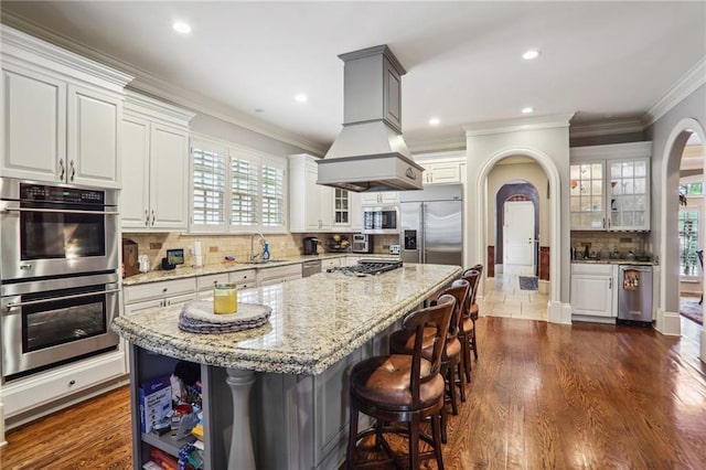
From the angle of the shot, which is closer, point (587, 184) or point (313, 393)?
point (313, 393)

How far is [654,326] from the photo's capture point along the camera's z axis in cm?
460

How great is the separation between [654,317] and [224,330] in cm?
554

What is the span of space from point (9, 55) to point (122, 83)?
69 cm

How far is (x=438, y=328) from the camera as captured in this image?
5.32ft

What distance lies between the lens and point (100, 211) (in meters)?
2.65

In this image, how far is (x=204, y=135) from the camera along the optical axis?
417cm

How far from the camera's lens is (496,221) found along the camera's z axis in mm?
10406

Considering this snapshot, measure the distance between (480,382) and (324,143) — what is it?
4.79m

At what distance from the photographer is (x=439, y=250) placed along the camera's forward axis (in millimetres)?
5406

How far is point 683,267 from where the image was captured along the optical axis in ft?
24.3

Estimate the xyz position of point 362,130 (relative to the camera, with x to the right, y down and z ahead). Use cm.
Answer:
(8, -87, 295)

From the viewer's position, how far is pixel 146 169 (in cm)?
326

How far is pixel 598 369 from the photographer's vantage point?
3.27 meters

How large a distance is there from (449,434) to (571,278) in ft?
12.0

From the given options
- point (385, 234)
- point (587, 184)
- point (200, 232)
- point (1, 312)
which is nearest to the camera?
point (1, 312)

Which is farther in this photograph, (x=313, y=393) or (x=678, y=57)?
(x=678, y=57)

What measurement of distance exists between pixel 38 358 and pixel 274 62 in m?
2.89

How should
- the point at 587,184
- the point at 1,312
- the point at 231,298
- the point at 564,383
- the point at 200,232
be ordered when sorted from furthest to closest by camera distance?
the point at 587,184
the point at 200,232
the point at 564,383
the point at 1,312
the point at 231,298

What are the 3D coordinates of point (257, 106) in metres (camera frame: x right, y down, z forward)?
(-1.18, -1.59, 4.40)

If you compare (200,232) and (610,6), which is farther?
(200,232)

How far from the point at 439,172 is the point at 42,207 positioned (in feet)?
15.6

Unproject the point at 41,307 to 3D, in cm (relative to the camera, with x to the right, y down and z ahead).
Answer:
(-205, 48, 233)
